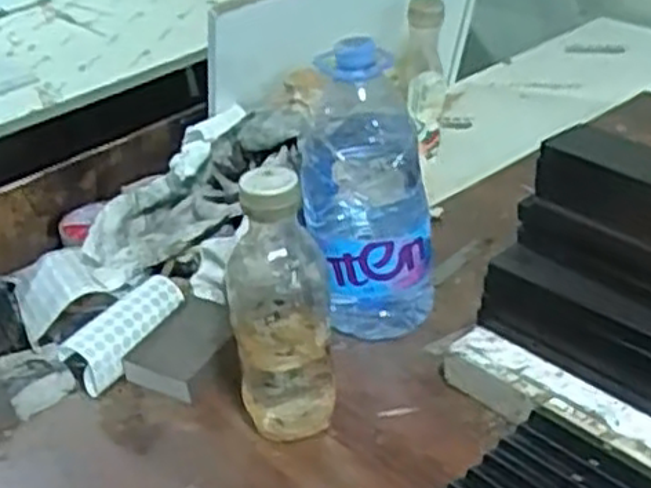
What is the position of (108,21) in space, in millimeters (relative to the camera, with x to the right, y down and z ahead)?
(-361, -370, 1485)

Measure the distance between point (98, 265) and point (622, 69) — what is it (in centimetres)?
70.8

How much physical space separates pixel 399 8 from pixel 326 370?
0.459 meters

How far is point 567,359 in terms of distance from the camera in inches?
26.03

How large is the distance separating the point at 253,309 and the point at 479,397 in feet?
0.621

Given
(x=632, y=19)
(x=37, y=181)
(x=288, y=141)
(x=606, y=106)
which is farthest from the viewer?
(x=632, y=19)

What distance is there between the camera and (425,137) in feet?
3.377

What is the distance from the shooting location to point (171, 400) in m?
0.730

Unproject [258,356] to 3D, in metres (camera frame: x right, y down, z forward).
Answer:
(-0.048, 0.081, 0.643)

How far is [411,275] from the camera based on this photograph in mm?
746

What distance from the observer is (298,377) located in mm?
644

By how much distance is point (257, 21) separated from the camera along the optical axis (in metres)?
0.860

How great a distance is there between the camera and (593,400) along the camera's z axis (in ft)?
2.070

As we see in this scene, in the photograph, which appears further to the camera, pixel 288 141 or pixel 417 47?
pixel 417 47

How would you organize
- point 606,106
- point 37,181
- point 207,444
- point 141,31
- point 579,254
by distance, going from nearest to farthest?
point 579,254, point 207,444, point 37,181, point 606,106, point 141,31

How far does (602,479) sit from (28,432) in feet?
1.429

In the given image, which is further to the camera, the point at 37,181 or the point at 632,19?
the point at 632,19

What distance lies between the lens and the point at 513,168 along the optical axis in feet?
3.099

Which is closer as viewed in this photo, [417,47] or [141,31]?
[417,47]

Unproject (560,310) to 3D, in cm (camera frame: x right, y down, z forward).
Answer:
(16.9, 4.8, 64.4)

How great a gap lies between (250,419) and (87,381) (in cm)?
14.1

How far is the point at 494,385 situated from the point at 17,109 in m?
0.886

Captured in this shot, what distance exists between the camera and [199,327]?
771 mm
